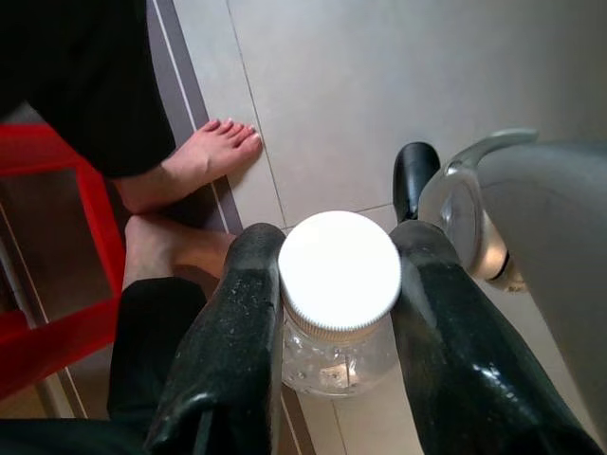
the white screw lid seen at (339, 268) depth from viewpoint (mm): 82
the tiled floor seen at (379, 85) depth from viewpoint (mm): 598
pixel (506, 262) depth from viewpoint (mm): 249
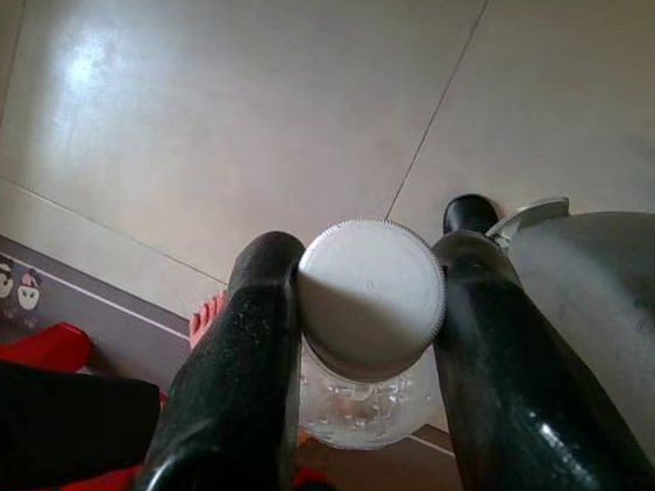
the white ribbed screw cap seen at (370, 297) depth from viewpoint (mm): 81
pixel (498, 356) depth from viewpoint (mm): 63
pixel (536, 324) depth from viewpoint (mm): 66
